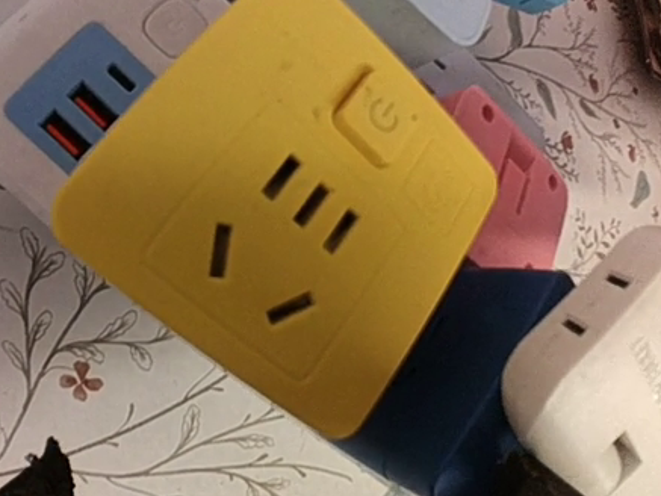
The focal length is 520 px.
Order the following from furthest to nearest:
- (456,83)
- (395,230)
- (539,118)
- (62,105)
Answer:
(539,118)
(456,83)
(62,105)
(395,230)

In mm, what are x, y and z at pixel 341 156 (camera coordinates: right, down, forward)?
(2, -14, 79)

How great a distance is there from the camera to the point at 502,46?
0.227m

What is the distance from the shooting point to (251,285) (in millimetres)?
73

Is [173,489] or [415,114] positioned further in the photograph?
[173,489]

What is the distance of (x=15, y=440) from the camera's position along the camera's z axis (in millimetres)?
128

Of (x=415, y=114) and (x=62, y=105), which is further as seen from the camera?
(x=62, y=105)

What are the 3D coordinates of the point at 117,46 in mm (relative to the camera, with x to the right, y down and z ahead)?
(-53, -51, 115)

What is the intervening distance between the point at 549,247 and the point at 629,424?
91 millimetres

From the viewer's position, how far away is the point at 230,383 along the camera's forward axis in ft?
0.532

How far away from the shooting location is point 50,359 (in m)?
0.134

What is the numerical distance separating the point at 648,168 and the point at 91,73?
13.08 inches

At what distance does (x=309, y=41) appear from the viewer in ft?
0.251

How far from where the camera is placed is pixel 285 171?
7.5 centimetres

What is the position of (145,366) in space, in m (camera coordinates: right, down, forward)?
(-0.056, 0.037, 0.149)

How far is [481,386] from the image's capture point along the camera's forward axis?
0.337ft

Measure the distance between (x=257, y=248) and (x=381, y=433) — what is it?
0.203ft

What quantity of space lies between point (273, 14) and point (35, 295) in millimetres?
109

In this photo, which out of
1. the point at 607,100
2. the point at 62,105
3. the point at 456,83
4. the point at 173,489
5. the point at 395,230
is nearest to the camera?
the point at 395,230

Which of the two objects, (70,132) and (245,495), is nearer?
(70,132)

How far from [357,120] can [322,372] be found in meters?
0.040

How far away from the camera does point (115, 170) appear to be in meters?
0.063

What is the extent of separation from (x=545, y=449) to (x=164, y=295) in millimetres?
75
